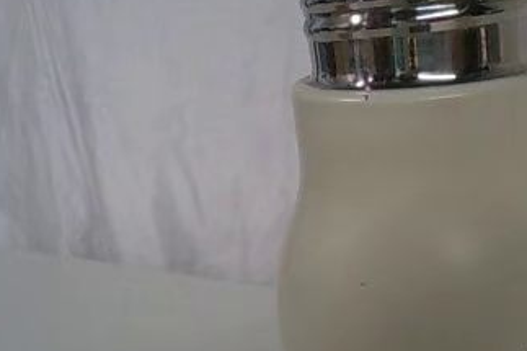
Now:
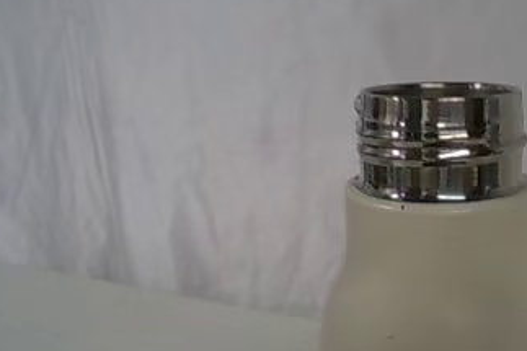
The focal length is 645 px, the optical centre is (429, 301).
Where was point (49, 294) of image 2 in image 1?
[27, 274]
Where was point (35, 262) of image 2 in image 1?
[15, 242]
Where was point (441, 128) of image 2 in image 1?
out of view
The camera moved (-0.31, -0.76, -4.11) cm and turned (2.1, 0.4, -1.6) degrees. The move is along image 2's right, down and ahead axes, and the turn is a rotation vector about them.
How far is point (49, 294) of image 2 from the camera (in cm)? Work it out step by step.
Same point in image 1: (27, 274)
Lens distortion: too large to triangulate
Depth by eye: about 66.6 cm
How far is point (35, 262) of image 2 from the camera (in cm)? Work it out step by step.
Same point in image 1: (15, 242)
Lens distortion: too large to triangulate
Depth by eye: about 80.9 cm
